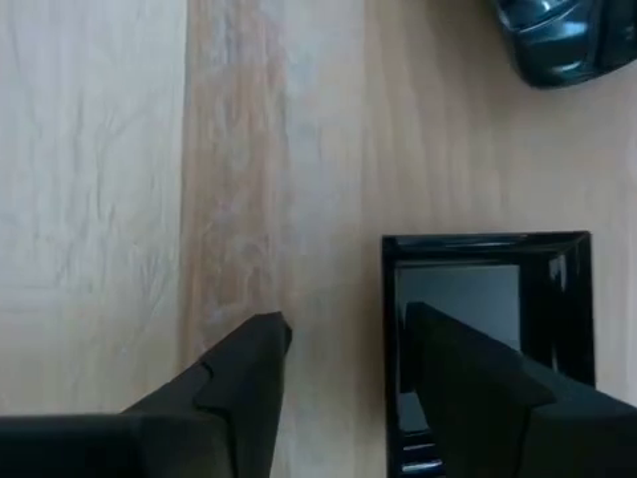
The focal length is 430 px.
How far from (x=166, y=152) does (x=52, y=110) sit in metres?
0.026

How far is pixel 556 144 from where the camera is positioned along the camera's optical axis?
0.442 feet

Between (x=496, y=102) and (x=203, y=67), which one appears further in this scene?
(x=496, y=102)

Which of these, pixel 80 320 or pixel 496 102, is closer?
pixel 80 320

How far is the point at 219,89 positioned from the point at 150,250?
0.140 feet

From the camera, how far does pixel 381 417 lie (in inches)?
4.44

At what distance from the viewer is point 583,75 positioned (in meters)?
0.110

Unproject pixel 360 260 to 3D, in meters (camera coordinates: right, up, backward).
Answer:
(0.011, -0.006, -0.112)

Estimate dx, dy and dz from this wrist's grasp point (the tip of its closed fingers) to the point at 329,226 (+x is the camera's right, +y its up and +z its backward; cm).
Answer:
(-0.3, 2.3, -0.2)

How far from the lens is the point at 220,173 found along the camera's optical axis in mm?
105

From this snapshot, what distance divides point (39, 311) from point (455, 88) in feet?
0.402

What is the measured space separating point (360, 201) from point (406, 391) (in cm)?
4.9

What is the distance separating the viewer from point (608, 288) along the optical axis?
0.460ft

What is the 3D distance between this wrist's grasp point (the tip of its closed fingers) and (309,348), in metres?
0.011

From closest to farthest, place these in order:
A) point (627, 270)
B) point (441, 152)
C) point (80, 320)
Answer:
point (80, 320), point (441, 152), point (627, 270)

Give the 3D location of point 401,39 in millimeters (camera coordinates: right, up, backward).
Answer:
(23, 56, -121)

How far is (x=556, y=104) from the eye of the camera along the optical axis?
135 millimetres

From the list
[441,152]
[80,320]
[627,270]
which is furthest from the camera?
[627,270]

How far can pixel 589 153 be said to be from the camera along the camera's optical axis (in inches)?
5.45

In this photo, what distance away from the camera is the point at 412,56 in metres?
0.122

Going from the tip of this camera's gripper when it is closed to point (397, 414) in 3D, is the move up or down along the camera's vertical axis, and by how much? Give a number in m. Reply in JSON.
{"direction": "down", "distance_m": 0.023}

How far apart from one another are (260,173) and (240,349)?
0.047m

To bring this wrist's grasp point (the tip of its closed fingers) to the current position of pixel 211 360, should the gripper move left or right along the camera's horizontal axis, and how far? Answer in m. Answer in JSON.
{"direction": "left", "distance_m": 0.024}

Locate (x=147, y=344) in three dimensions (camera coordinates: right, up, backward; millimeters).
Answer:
(-40, -25, -99)

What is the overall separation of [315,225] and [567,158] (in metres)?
0.085

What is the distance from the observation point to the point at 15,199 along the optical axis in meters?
0.091
